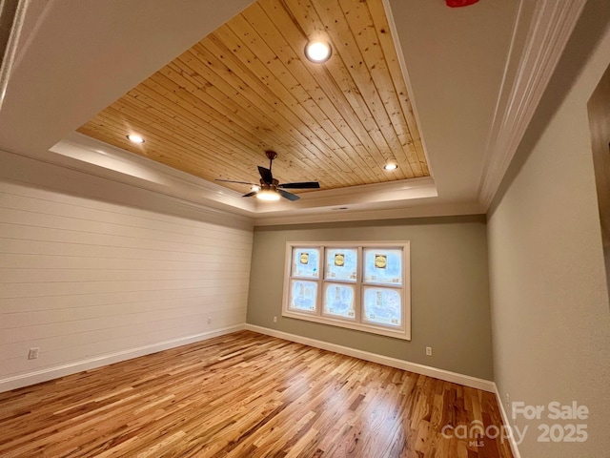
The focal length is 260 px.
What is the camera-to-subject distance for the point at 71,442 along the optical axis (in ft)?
6.79

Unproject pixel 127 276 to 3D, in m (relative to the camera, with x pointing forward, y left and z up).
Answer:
(3.72, 2.55, -0.68)

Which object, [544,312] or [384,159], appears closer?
[544,312]

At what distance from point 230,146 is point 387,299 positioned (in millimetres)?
3279

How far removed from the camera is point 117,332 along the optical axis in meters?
3.60

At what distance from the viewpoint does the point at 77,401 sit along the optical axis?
8.57 ft

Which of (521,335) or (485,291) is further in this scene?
(485,291)

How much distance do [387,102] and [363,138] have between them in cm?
58

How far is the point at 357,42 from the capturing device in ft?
4.98

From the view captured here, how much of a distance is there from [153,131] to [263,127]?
1165mm

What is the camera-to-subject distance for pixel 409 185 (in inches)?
145

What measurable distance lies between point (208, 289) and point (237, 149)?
9.95ft

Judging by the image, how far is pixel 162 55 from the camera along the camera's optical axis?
144cm

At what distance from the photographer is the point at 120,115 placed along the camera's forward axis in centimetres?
239

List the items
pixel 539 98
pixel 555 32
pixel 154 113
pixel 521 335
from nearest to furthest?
pixel 555 32 < pixel 539 98 < pixel 521 335 < pixel 154 113

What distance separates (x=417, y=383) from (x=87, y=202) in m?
4.91

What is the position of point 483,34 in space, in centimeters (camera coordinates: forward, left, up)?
(115, -80, 86)

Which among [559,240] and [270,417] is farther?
[270,417]

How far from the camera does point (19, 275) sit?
2826 mm

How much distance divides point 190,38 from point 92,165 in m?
2.55

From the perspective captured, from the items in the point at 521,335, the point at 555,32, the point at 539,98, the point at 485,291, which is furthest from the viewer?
the point at 485,291

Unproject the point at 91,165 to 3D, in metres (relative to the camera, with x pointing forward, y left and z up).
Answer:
(3.02, 2.50, 0.74)

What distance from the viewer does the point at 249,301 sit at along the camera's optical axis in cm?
574
